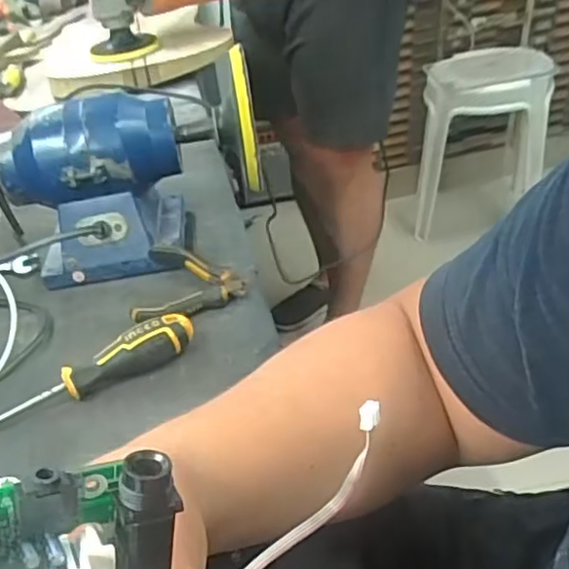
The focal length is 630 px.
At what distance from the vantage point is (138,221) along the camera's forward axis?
593mm

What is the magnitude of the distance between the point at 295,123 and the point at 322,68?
0.622 feet

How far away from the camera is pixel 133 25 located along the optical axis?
3.630ft

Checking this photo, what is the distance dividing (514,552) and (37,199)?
0.515 m

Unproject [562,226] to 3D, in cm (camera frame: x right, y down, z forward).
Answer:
(12.0, -2.0, 30.5)

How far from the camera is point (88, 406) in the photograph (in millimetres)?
457

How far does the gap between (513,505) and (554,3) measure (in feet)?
6.346

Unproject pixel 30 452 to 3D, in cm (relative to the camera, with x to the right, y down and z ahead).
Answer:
(-18.6, 12.3, 42.1)

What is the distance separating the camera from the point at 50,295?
0.592 meters

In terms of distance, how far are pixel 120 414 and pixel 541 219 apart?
0.982 feet

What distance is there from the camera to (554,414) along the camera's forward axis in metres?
0.325

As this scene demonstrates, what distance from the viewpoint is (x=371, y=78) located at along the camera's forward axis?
124.0cm

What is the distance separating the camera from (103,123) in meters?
0.571

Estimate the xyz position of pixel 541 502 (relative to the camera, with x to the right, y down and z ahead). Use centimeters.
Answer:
(21.2, 18.7, 52.6)

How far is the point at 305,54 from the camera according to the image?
1.213 meters

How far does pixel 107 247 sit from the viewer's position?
1.935ft
